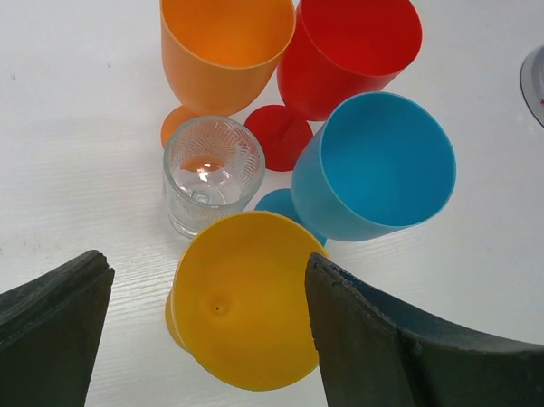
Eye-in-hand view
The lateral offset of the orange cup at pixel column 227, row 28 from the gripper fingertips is 9 millimetres right.
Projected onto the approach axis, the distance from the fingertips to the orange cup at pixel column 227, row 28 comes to 204 millimetres.
